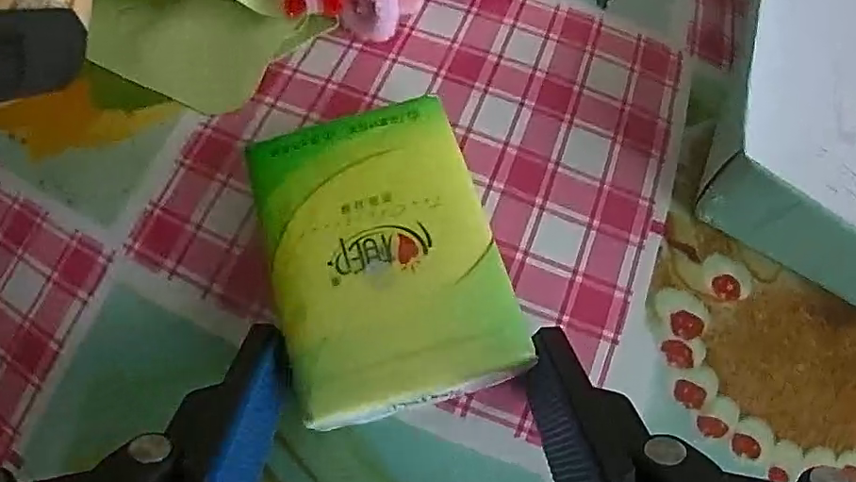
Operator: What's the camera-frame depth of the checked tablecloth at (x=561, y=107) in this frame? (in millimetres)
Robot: 154 millimetres
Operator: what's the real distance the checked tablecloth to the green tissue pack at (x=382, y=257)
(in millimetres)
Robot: 73 millimetres
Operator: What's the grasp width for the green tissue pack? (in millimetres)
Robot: 45 millimetres
